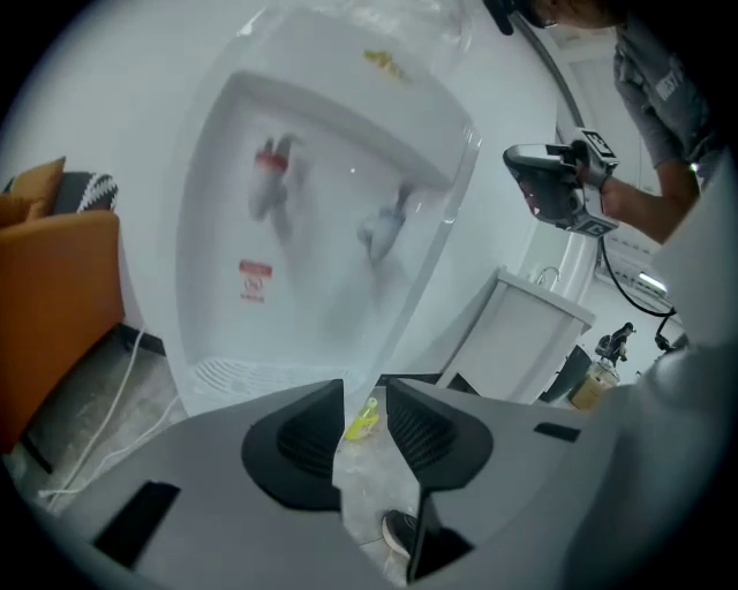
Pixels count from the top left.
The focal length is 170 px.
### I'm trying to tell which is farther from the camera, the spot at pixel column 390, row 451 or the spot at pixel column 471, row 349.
spot at pixel column 471, row 349

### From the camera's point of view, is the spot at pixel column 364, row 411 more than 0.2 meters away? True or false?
True

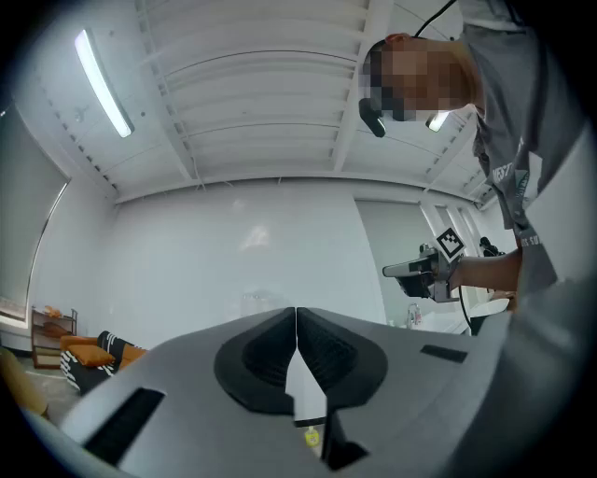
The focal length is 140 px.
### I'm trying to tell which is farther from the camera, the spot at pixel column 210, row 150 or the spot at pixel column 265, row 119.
spot at pixel column 210, row 150

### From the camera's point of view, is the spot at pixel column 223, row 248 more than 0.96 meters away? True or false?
True

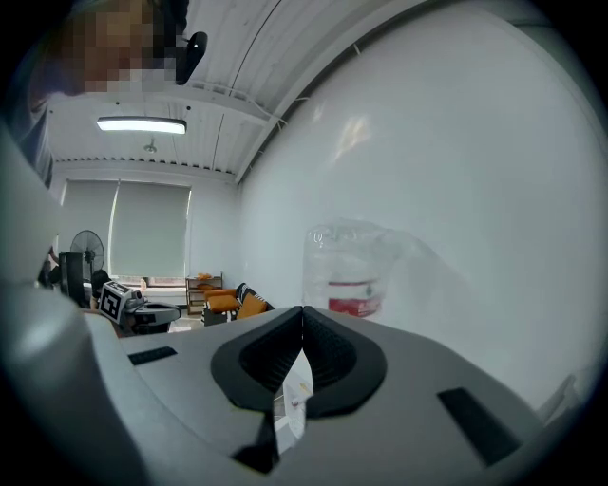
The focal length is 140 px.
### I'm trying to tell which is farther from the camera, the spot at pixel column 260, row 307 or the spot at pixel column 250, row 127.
spot at pixel column 250, row 127

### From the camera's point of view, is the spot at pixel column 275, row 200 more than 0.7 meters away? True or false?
True

